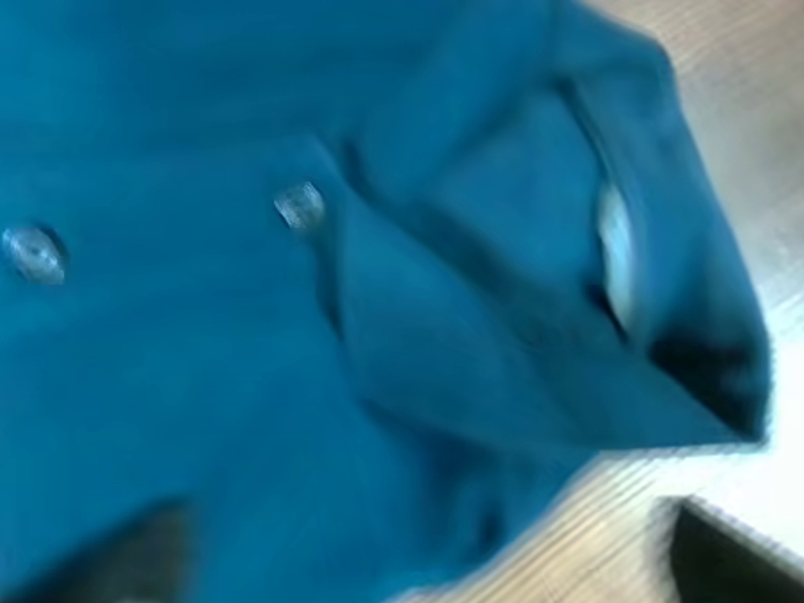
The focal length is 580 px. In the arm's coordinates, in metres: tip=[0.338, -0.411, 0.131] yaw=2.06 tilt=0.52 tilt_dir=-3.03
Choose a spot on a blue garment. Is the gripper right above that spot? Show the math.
Blue garment: pixel (351, 383)
Going straight down, the gripper lands at: (355, 414)
Error right in the image: about -0.002 m
Error up in the image: about 0.013 m
Image right, in the arm's axes = (cos(yaw), sin(yaw)) = (cos(2.06), sin(2.06)) = (-0.470, 0.883)
Image up, in the arm's axes = (-sin(yaw), cos(yaw)) = (-0.883, -0.470)
Move = error right * image right + error up * image up = -0.002 * (-0.470, 0.883) + 0.013 * (-0.883, -0.470) = (-0.011, -0.008) m
Goal = tip + move = (0.338, -0.411) + (-0.011, -0.008) = (0.327, -0.419) m
Length of the move = sqrt((-0.011)^2 + (-0.008)^2) = 0.014 m
Lined up (within 0.02 m)? 0.014 < 0.02, so yes
